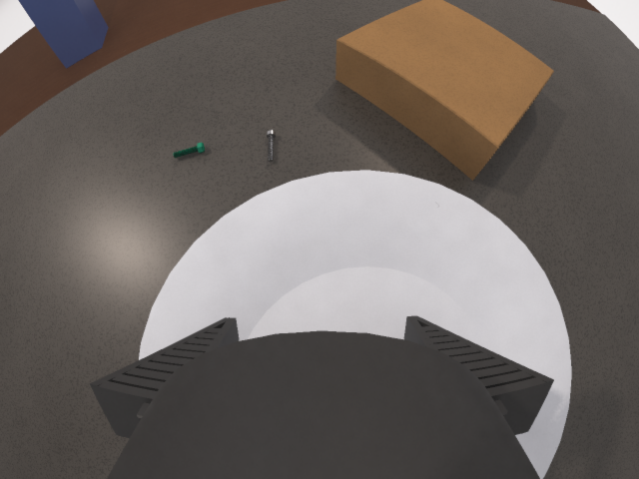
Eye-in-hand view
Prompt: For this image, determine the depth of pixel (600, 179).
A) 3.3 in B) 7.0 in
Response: B) 7.0 in

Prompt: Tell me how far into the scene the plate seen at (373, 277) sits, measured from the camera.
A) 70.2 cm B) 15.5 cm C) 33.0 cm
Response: B) 15.5 cm

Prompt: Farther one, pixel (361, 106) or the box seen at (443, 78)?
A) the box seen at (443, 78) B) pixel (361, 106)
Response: B) pixel (361, 106)

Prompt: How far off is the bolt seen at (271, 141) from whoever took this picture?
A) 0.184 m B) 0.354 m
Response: A) 0.184 m

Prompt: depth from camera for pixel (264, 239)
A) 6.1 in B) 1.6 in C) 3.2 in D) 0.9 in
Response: A) 6.1 in

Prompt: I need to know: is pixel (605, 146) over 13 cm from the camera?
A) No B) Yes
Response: B) Yes

